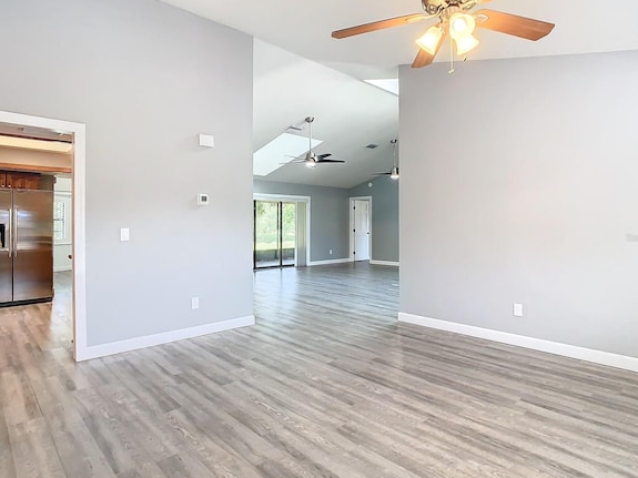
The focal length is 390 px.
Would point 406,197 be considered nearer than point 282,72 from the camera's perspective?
Yes

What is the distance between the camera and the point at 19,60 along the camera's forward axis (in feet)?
10.3

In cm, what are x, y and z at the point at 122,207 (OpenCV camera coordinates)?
(-190, -30, 374)

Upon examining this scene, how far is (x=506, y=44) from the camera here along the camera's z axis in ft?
12.3

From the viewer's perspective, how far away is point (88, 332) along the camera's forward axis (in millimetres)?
3578

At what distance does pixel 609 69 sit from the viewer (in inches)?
140

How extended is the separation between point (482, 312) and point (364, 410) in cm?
227

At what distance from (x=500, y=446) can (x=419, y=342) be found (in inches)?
76.2

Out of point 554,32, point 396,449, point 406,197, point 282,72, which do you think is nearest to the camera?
point 396,449

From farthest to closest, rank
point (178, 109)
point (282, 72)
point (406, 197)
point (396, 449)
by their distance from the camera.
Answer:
point (282, 72)
point (406, 197)
point (178, 109)
point (396, 449)

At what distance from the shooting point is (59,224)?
10.3 m

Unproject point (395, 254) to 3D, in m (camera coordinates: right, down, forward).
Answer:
(2.35, 0.48, 12.07)

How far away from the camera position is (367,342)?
4.19m

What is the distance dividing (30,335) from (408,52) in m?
5.33

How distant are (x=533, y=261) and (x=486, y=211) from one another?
27.2 inches

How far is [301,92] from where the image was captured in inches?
264

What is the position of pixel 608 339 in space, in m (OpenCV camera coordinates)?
(2.62, 0.91, 3.59)

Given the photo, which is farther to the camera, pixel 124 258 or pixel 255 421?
pixel 124 258

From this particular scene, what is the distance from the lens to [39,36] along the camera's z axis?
323cm

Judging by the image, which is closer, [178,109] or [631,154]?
[631,154]

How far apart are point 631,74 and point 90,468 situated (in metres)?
4.92

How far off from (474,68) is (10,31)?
172 inches

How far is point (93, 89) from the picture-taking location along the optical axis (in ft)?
11.6
